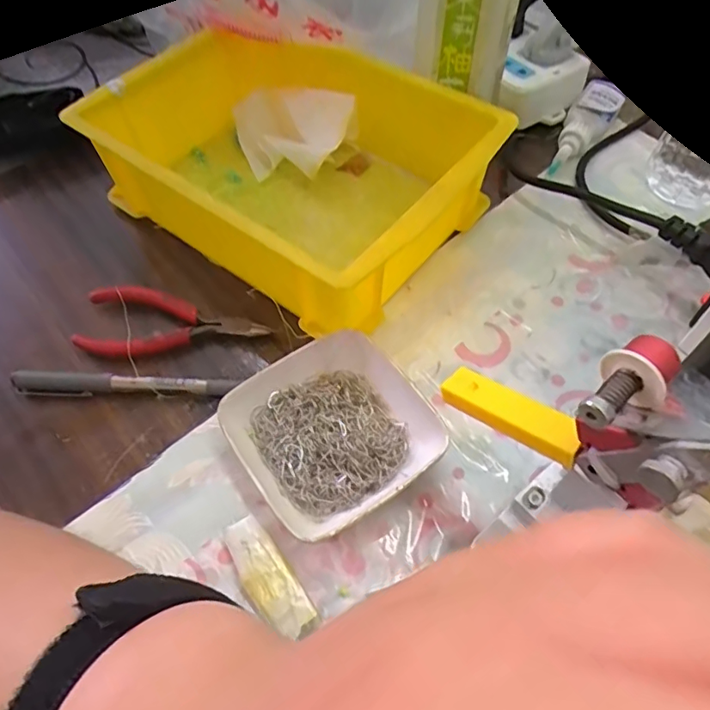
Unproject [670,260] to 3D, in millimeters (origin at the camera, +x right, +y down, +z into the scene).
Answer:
(210, -63, 363)

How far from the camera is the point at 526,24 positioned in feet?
1.54

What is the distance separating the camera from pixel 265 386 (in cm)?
30.3

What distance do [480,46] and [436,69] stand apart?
0.03 meters

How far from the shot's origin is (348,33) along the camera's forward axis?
0.37 m

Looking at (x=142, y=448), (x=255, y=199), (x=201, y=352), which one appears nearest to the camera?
(x=142, y=448)

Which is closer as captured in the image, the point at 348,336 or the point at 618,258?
the point at 348,336

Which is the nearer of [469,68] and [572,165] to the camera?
[469,68]

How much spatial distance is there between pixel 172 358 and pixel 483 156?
8.96 inches

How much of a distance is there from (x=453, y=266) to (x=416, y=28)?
6.46 inches

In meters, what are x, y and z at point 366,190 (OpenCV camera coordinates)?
(0.009, -0.122, 0.405)

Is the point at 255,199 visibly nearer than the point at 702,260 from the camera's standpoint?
No

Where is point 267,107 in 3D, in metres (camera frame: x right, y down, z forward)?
(-0.066, -0.187, 0.412)

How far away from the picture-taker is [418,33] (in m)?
0.37

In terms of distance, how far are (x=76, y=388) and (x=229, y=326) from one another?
9.5 cm

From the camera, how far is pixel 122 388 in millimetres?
319

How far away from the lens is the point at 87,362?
0.34 metres

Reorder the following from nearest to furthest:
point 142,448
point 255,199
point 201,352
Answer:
point 142,448, point 201,352, point 255,199

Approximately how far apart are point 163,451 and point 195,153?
0.796 ft

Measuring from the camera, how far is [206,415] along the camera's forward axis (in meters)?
0.31

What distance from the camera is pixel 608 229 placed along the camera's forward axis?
0.38 metres

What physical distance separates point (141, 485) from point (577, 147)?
38.5 cm

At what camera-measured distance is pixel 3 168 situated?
16.00 inches
